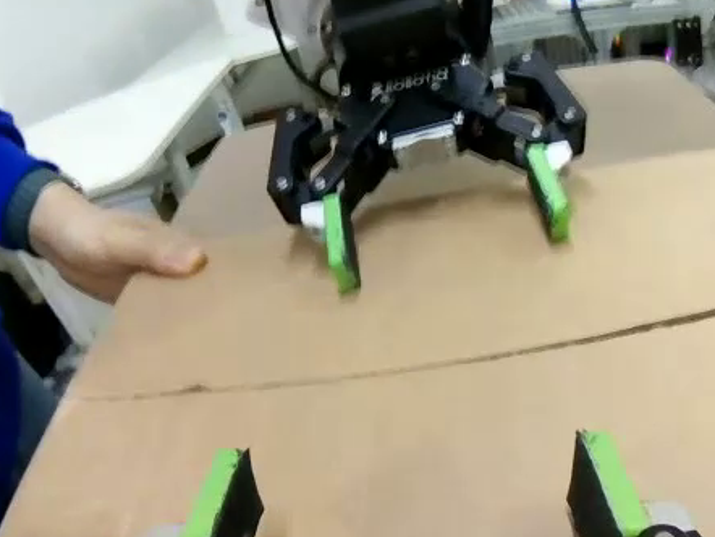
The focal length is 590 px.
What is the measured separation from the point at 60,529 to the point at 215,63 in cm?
113.1

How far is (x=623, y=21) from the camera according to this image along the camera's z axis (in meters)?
1.381

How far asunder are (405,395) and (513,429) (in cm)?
4.0

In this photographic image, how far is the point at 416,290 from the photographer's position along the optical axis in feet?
0.789

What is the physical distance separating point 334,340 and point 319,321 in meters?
0.014

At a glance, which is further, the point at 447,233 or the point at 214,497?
the point at 447,233

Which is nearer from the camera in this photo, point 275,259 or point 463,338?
point 463,338

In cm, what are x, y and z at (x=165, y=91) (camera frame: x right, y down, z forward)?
(-37.9, -35.0, 108.6)

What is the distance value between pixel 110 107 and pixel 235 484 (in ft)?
3.887

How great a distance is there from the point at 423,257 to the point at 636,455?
0.132 m

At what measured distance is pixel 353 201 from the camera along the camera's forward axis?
27.6 cm

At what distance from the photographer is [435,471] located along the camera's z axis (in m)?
0.167

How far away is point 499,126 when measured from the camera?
253mm

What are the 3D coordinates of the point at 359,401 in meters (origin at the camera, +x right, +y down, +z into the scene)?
(0.001, 0.046, 0.198)

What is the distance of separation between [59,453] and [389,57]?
0.767ft

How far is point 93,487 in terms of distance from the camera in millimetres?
192

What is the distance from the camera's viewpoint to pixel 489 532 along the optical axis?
0.145m

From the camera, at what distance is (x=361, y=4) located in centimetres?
26.2

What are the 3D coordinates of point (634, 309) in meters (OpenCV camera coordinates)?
(0.101, 0.015, 0.197)

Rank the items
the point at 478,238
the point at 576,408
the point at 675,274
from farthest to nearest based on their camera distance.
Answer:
the point at 478,238, the point at 675,274, the point at 576,408

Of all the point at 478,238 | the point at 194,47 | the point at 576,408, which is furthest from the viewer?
the point at 194,47

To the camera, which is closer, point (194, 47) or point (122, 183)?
point (122, 183)

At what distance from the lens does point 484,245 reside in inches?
9.95
